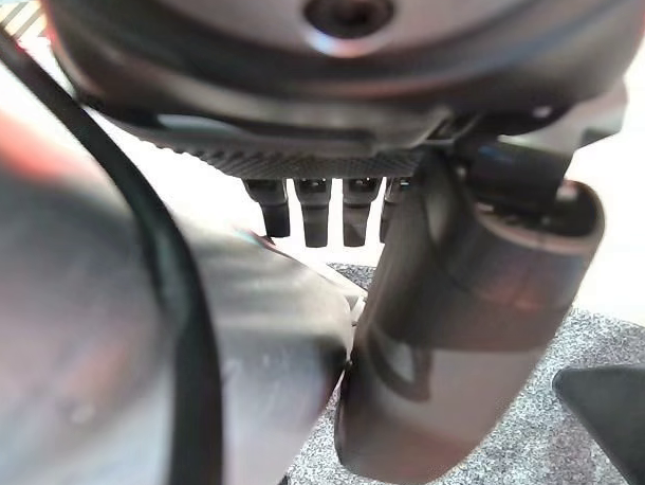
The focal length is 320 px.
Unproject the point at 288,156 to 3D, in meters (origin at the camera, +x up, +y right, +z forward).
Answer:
(0.019, -0.007, 0.072)

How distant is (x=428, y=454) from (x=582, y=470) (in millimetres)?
552

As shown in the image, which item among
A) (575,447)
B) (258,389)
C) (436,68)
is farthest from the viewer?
(575,447)

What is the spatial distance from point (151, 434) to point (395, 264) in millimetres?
54

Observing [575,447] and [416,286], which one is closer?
[416,286]

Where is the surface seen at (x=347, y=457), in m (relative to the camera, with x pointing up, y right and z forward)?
(-0.070, 0.008, 0.101)

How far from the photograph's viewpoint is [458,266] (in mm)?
56

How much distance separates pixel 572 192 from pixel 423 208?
2.8cm

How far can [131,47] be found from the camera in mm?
48

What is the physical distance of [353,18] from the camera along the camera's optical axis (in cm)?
4.4

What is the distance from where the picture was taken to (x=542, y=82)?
0.046 m

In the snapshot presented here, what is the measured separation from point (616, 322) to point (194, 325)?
60.4cm

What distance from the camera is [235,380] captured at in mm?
63

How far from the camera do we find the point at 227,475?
0.062 meters

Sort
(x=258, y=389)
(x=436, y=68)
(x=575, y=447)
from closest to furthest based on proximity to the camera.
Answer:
(x=436, y=68)
(x=258, y=389)
(x=575, y=447)

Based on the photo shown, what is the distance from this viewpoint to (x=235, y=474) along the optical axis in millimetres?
64

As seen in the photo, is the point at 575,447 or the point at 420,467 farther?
the point at 575,447

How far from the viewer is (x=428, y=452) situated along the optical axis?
0.269 ft

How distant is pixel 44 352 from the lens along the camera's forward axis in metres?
0.040

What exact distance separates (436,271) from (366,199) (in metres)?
0.078

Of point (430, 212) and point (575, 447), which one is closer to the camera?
point (430, 212)

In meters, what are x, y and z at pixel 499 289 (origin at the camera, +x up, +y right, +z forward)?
(-0.008, 0.031, 0.055)

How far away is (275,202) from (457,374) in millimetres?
102
